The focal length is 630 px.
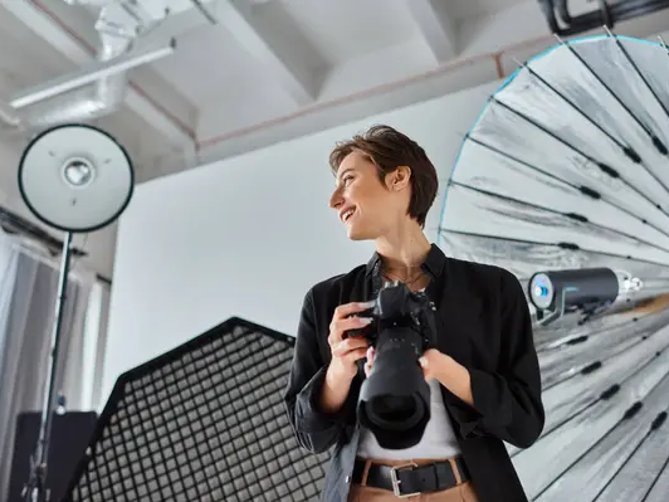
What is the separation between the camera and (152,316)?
249 cm

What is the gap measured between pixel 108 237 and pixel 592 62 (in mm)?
2489

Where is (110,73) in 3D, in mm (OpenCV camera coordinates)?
(-840, -663, 2342)

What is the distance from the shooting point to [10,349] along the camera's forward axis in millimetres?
2410

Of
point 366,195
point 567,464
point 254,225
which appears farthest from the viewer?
point 254,225

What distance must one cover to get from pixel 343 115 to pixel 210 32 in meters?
0.67

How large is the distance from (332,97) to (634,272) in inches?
71.5

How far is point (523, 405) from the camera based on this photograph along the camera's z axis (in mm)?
625

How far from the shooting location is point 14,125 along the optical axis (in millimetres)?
2608

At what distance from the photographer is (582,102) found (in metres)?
1.31

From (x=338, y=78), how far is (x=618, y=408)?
6.62 ft

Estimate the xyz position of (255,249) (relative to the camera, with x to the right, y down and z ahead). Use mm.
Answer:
(-300, -5, 2393)

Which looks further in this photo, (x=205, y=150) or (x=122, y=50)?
(x=205, y=150)

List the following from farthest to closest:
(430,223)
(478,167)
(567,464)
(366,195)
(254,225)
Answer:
(254,225) → (430,223) → (478,167) → (567,464) → (366,195)

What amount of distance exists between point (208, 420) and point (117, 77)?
1566 mm

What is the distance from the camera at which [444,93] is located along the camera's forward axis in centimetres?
250

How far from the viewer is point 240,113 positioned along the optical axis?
303cm

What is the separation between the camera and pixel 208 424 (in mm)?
1558

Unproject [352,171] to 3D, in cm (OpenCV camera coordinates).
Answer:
(2, -9, 73)

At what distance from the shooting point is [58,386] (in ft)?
8.53

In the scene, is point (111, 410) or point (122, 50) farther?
point (122, 50)

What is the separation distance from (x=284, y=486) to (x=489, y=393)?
1.07 m

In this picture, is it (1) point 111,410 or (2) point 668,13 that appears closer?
(1) point 111,410
